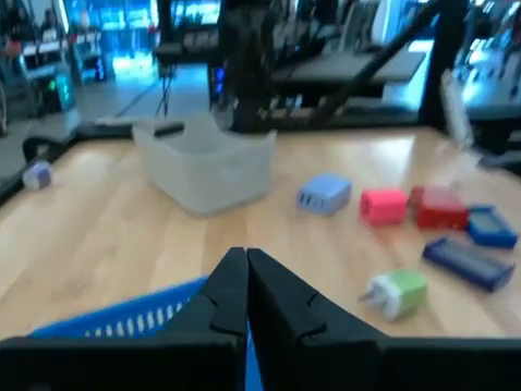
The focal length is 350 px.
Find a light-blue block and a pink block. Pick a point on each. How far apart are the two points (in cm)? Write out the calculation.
Light-blue block: at (325, 193), depth ≈ 42.4 cm
Pink block: at (384, 202), depth ≈ 39.2 cm
Difference across the image ≈ 5.7 cm
Depth difference = 42.4 - 39.2 = 3.2 cm
Total distance = √(difference across the image² + depth difference²) = √(5.7² + 3.2²) = 6.5 cm
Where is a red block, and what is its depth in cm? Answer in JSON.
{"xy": [439, 210], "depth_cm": 37.8}
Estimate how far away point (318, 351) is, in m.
0.052
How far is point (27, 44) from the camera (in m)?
3.987
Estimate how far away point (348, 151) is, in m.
0.616
